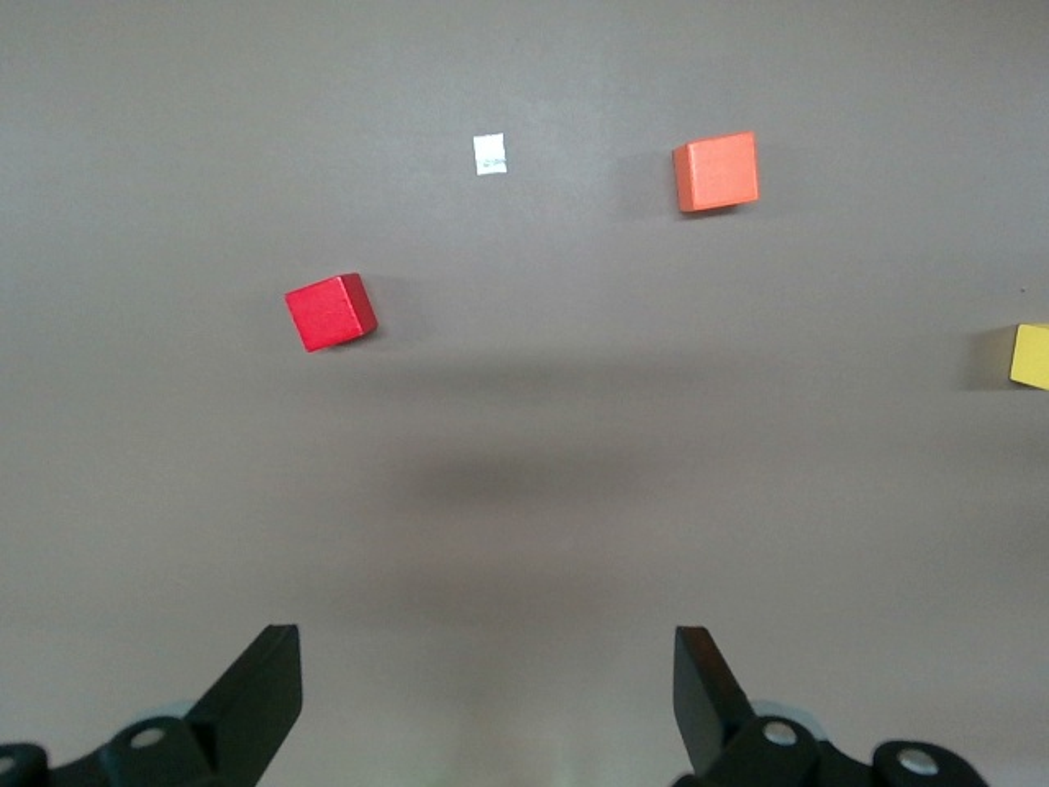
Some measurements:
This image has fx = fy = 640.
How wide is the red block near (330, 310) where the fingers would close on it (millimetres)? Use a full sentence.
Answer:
The width of the red block near (330, 310) is 58 millimetres.
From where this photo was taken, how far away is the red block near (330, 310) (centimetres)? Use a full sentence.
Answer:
The red block near (330, 310) lies at roughly 48.8 centimetres from the camera.
